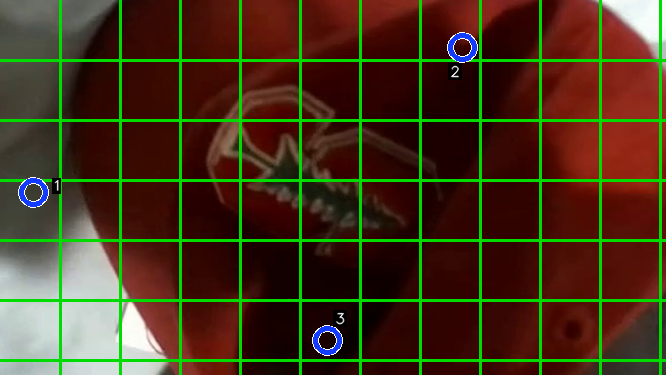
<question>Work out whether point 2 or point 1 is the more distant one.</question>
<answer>Point 1.</answer>
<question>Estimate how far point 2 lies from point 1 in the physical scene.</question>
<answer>15.8 centimetres.</answer>
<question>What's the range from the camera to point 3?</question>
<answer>16.7 centimetres.</answer>
